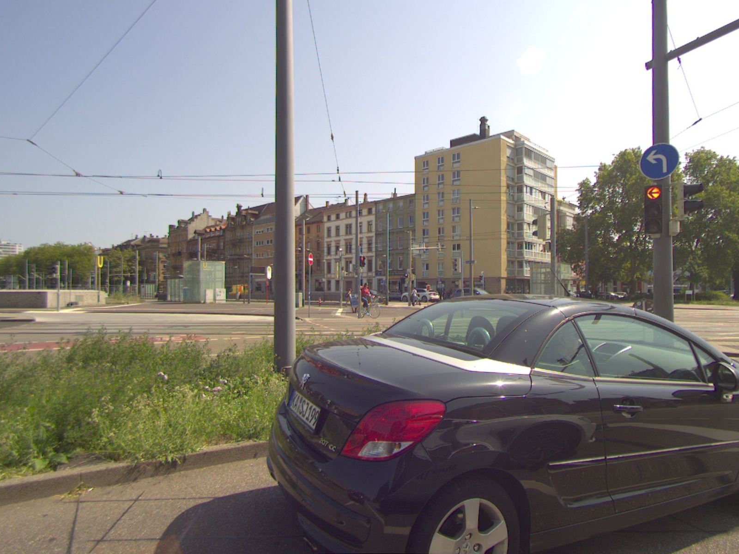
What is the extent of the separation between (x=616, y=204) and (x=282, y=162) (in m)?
67.8

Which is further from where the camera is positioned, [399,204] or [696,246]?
[399,204]

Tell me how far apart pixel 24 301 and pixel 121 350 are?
125 ft

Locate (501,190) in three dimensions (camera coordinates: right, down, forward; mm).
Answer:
(19087, -11942, 65511)

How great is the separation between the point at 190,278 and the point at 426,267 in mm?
38192

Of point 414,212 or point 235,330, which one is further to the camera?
point 414,212

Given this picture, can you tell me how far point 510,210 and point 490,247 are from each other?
22.5 ft

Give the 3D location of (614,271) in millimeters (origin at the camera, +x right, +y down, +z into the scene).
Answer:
(37719, -824, 69247)

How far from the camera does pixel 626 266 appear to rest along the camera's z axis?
63323 mm

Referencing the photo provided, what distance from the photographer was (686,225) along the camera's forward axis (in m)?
57.0

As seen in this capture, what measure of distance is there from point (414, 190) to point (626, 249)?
32.4m

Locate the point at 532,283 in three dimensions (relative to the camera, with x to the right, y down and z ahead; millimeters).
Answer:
(17837, 714, 49407)

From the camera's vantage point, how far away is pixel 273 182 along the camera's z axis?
5988 millimetres

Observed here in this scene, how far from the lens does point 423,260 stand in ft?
243

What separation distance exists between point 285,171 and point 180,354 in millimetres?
2759

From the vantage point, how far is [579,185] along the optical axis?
221ft

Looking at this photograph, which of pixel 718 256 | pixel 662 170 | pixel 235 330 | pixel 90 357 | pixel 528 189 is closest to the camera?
pixel 90 357

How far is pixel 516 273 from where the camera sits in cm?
6745

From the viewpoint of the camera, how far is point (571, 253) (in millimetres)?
61904

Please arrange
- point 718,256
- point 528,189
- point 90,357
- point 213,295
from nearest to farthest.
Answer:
point 90,357 < point 213,295 < point 718,256 < point 528,189

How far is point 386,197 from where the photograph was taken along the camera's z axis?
3143 inches

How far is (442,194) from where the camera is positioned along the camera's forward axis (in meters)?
71.4

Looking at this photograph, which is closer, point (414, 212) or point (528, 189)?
point (528, 189)
